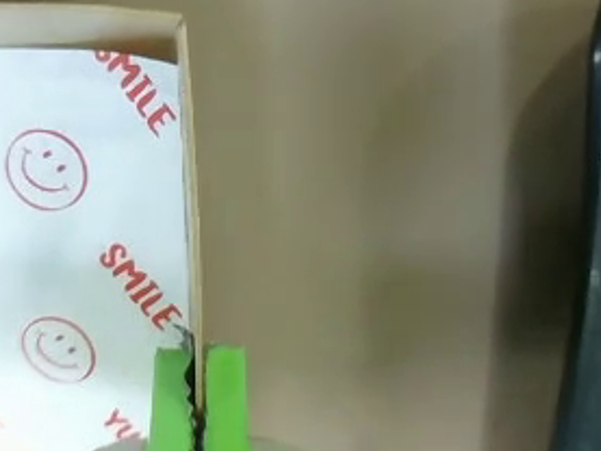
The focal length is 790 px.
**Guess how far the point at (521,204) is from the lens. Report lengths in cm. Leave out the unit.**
15.9

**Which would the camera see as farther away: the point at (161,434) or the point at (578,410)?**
point at (578,410)

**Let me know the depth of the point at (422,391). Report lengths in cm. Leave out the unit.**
17.7

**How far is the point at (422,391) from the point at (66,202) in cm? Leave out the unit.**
9.0

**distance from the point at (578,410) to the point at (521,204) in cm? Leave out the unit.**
5.7

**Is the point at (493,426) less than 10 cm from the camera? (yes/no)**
no

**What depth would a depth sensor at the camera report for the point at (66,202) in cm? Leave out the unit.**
14.5

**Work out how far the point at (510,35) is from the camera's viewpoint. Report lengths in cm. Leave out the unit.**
14.5

